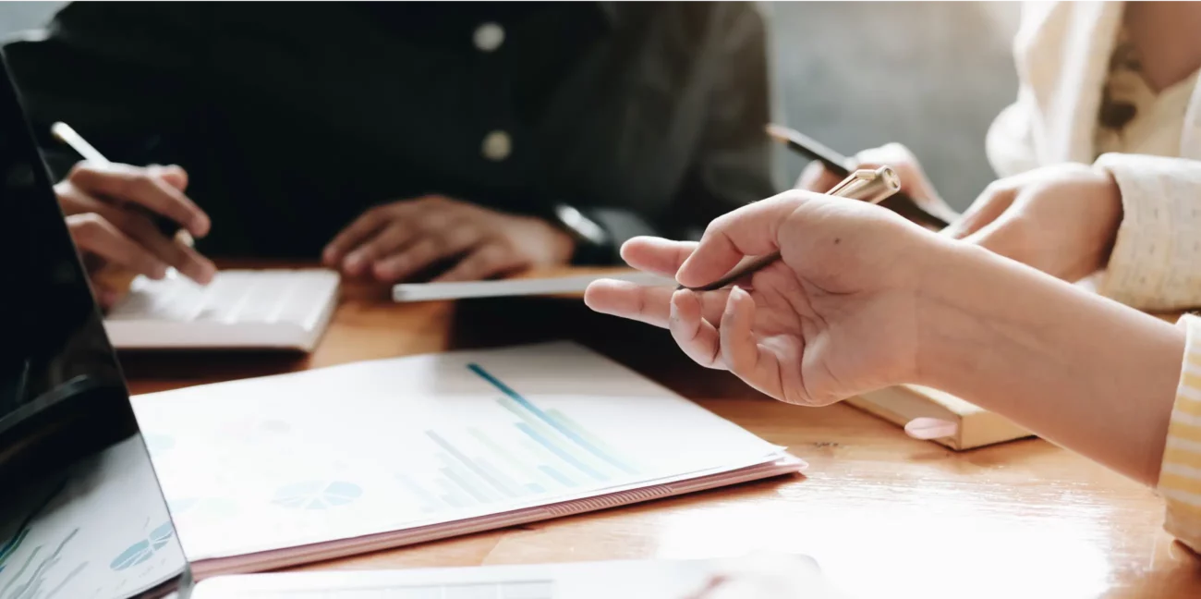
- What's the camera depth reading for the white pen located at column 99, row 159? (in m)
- 0.797 m.
